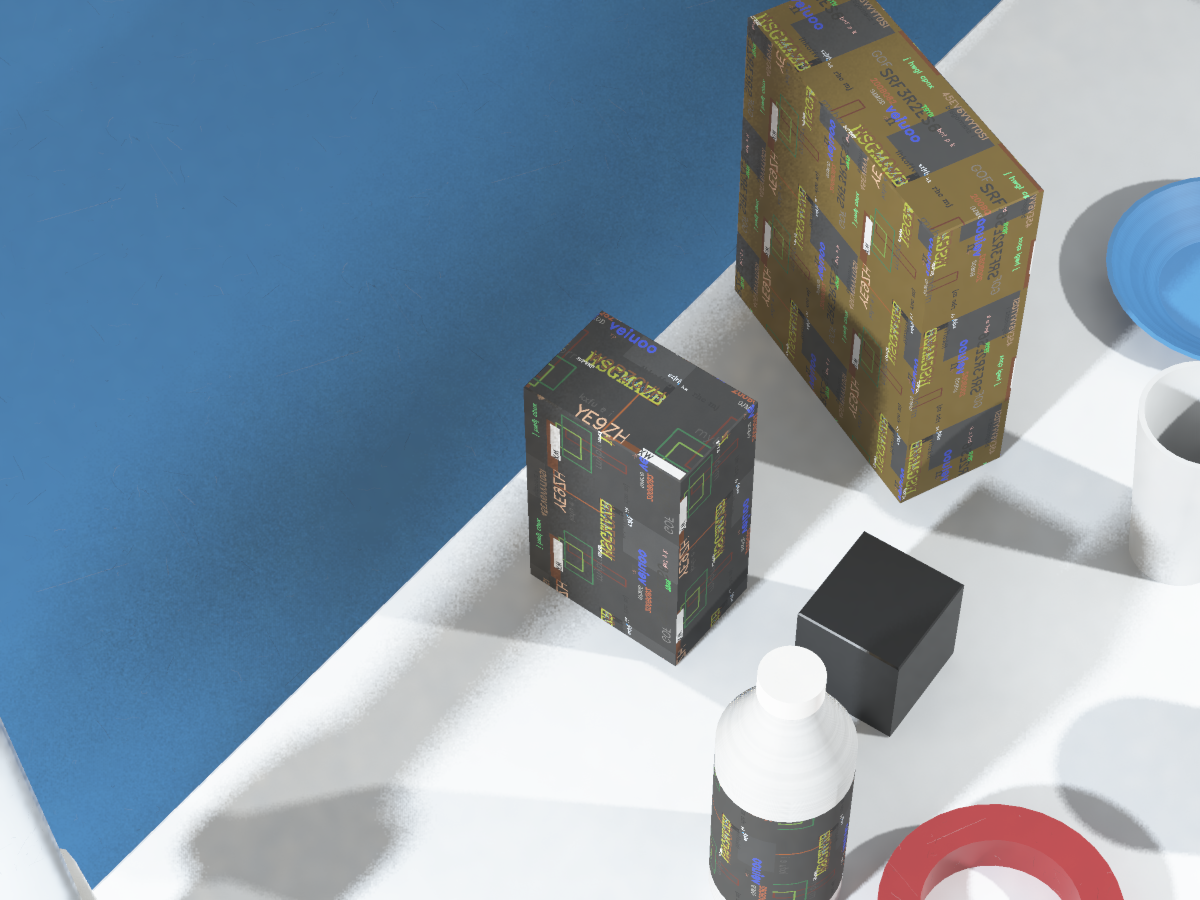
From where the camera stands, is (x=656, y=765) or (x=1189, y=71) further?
(x=1189, y=71)

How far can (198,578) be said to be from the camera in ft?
7.733

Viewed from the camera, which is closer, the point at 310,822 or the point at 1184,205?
the point at 310,822

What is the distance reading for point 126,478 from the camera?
7.935 feet

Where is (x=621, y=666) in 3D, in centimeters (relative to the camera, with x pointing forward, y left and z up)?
(149.8, -1.1, -10.9)

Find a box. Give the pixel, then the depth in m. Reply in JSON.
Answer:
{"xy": [881, 630], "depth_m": 1.437}

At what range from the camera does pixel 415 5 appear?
275.7 cm

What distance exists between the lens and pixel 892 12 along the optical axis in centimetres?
274.9

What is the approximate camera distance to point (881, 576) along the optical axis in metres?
1.457

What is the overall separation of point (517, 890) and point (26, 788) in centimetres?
32.2

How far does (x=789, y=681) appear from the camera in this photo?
1283mm

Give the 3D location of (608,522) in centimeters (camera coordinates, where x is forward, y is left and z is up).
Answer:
(144.4, -0.4, -3.5)

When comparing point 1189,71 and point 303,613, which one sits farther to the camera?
point 303,613

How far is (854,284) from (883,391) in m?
0.060

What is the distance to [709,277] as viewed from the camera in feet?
8.365

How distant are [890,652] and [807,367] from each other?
0.223 meters

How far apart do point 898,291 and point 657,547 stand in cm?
17.4

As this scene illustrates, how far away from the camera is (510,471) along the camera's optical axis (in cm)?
242.2
